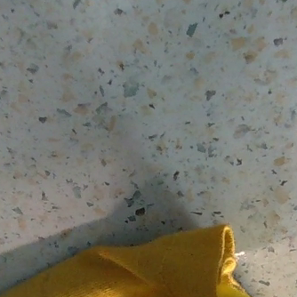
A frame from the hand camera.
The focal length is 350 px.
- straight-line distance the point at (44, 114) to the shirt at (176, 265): 50 millimetres
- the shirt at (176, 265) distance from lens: 86 millimetres
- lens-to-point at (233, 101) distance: 84 millimetres
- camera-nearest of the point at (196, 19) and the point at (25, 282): the point at (196, 19)
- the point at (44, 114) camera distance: 92 millimetres
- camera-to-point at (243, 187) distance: 91 millimetres
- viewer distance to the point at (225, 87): 84 millimetres
